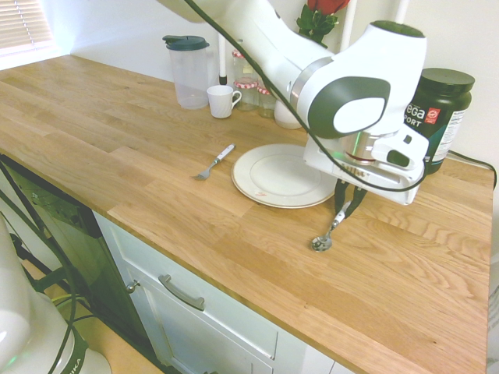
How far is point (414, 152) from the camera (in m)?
0.435
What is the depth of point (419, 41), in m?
0.354
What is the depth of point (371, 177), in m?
0.499
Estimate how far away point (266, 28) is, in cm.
38.2
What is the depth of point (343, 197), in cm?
57.2
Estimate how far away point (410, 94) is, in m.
0.395
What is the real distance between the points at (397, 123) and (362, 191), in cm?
14.7
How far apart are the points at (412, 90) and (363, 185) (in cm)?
17.7
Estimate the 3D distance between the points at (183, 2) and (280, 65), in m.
0.203
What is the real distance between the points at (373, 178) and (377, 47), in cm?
21.5
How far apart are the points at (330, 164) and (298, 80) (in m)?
0.198
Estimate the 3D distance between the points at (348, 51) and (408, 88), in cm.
9.2
